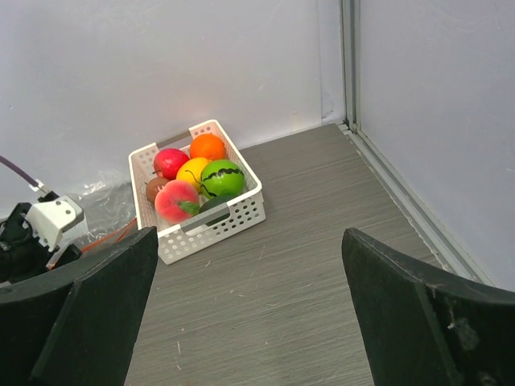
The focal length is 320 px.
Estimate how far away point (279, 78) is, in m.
0.696
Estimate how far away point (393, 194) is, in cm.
54.8
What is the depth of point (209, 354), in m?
0.413
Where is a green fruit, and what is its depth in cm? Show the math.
Pixel: (222, 178)
Edge pixels: (201, 181), (242, 176)
Span in the image = √((242 − 201)² + (181 − 176)²) = 41 px
Actual span ≈ 7.5 cm
Depth = focal length × actual span / span in the image = 320 × 7.5 / 41 = 58.5 cm
